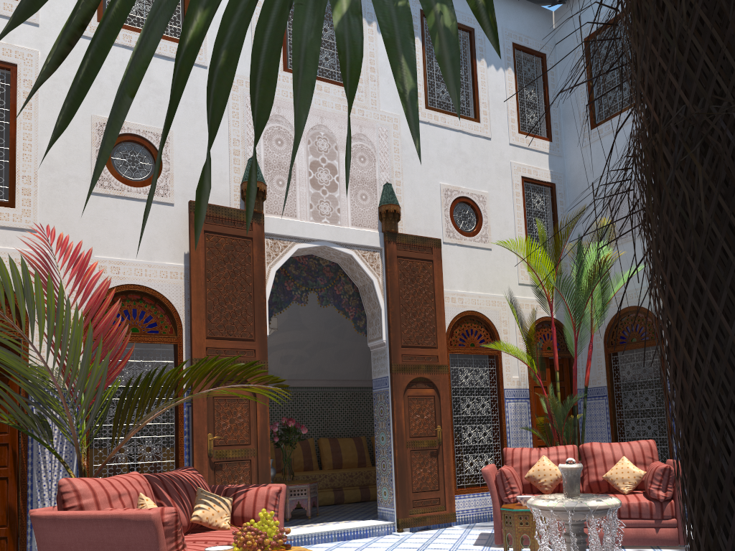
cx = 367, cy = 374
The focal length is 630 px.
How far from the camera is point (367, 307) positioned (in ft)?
17.9

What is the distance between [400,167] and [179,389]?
3.06 m

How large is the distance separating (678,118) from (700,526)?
1.04 ft

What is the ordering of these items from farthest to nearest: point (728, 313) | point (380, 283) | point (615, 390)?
point (615, 390)
point (380, 283)
point (728, 313)

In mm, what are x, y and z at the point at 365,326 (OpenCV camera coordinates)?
(-16, -422, 5527)

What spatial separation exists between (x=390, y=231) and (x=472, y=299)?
1.04 metres

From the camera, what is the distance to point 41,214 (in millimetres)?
4096

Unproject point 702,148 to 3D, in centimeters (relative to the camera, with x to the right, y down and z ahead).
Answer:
(25, -17, 47)

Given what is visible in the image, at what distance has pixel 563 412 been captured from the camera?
5.07 meters

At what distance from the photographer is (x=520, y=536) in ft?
12.8

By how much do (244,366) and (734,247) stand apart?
3.55 meters

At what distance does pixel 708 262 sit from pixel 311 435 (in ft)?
23.0

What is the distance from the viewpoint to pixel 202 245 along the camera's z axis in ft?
14.7

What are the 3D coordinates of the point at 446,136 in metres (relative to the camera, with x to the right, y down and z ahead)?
(0.74, -2.22, 5.85)

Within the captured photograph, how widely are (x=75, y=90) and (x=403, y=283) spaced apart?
4350 millimetres

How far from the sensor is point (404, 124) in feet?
18.4

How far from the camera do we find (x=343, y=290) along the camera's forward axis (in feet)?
17.9

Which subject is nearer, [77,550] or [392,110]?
[77,550]

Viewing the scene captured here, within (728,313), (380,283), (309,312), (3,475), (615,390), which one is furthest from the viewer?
(309,312)

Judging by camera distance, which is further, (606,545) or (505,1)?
(505,1)

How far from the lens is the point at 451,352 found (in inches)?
221

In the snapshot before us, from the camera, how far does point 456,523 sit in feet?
17.8

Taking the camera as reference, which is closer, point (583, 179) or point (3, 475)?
point (3, 475)
